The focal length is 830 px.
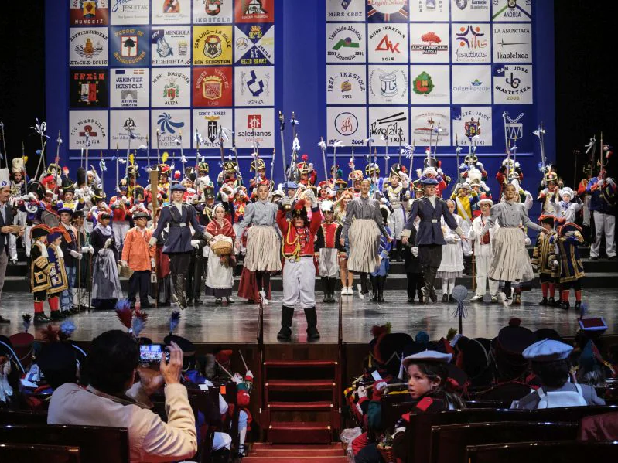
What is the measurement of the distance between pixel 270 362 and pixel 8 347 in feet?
9.61

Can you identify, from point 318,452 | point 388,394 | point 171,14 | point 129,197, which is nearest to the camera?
point 388,394

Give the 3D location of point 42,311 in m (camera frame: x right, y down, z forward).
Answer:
(-2.91, 0.88, 9.03)

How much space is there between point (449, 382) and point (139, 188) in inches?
447

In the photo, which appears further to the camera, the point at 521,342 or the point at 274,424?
the point at 274,424

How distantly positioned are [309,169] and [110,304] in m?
4.38

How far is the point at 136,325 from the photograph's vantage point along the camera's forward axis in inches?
167

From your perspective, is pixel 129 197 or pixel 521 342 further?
pixel 129 197

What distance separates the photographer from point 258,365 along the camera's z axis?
704 centimetres

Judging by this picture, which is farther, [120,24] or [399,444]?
[120,24]

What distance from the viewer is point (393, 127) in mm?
16424

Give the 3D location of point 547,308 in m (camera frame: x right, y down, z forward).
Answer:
(2.75, 0.89, 9.54)

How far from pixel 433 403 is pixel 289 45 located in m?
13.2

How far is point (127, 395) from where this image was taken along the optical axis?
9.24ft

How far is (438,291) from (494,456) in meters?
9.41

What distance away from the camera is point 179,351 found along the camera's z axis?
2.73 meters

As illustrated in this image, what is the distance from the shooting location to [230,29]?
53.3 feet

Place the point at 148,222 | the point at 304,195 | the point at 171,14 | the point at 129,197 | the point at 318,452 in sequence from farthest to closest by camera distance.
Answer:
the point at 171,14
the point at 129,197
the point at 148,222
the point at 304,195
the point at 318,452

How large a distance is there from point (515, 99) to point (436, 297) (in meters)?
7.42

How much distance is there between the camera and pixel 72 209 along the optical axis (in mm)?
10262

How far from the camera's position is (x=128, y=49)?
1631cm

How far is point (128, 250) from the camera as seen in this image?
1006 cm

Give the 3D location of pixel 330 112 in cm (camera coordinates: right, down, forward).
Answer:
(43, -235, 1634)
